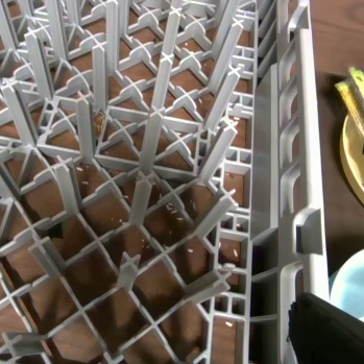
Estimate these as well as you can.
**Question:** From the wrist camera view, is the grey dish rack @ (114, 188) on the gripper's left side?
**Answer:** Yes

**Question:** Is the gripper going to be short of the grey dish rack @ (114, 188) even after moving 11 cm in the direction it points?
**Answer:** Yes

